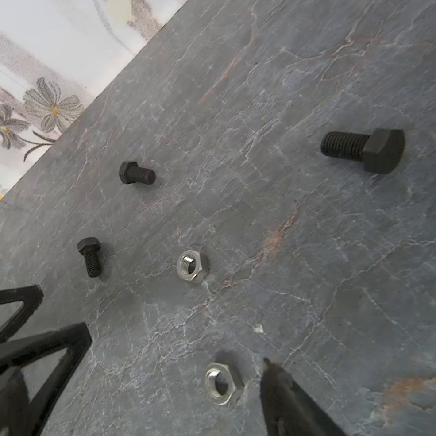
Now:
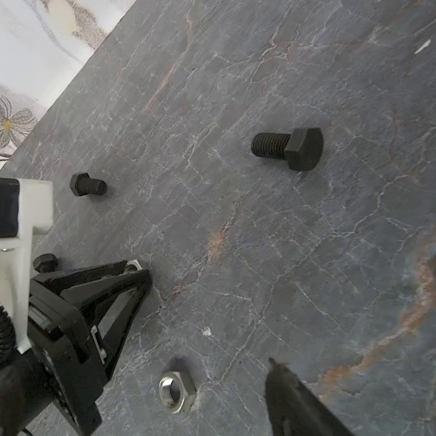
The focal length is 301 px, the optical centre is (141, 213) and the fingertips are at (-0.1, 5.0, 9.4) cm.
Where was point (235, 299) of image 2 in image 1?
[292, 299]
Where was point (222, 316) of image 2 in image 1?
[276, 315]
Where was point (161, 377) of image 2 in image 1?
[207, 368]
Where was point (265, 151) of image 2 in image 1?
[338, 151]
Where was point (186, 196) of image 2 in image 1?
[241, 191]
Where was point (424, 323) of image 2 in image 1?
out of view
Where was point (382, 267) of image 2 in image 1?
out of view
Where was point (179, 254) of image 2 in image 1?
[232, 249]
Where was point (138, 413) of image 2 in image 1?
[179, 401]
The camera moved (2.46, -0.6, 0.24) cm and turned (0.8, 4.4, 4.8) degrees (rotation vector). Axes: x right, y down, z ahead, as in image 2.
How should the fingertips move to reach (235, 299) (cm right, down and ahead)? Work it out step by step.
Match in image 1: (292, 299)
Lens distortion: small
With the camera's turn undone = (292, 299) rotated by (-0.8, -4.4, -4.8) degrees = (271, 289)
Disparity in x = 271 - 235 = 36 px
Pixels from centre = 271 - 141 = 130 px
Depth = (focal length * move right - pixels from centre * move ahead) / disparity = (301 * 2.46 - 130 * 0.24) / 36 = (740.46 - 31.2) / 36 = 709.26 / 36 = 19.7 cm
Right of the camera ≈ 6.1 cm
Down from the camera ≈ 5.2 cm
Offset = (right, down, depth) - fingertips = (6.1, 5.2, 19.7) - (-0.1, 5.0, 9.4) = (6.2, 0.2, 10.3) cm
Between the fingers? no
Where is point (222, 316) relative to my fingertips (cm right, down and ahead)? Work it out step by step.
Match in image 1: (276, 315)
Lens distortion: small
With the camera's turn undone = (276, 315) rotated by (-0.8, -4.4, -4.8) degrees = (258, 306)
Disparity in x = 258 - 222 = 36 px
Pixels from centre = 258 - 141 = 117 px
Depth = (focal length * move right - pixels from centre * move ahead) / disparity = (301 * 2.46 - 117 * 0.24) / 36 = (740.46 - 28.08) / 36 = 712.38 / 36 = 19.8 cm
Right of the camera ≈ 5.3 cm
Down from the camera ≈ 6.4 cm
Offset = (right, down, depth) - fingertips = (5.3, 6.4, 19.8) - (-0.1, 5.0, 9.4) = (5.4, 1.4, 10.4) cm
Between the fingers? no
